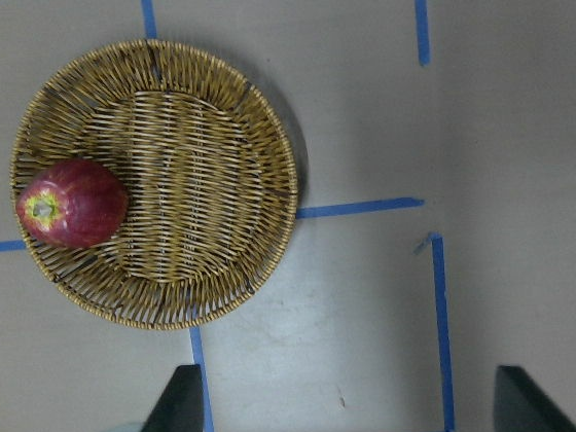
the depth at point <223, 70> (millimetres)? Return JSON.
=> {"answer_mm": 395}
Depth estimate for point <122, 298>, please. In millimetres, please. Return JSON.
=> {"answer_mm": 444}
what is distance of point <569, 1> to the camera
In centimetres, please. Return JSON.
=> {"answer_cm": 40.0}
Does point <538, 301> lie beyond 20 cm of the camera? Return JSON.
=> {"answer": true}
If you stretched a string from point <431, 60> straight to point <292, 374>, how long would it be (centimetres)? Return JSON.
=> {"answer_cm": 32.0}
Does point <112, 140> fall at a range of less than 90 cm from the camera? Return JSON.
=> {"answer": true}
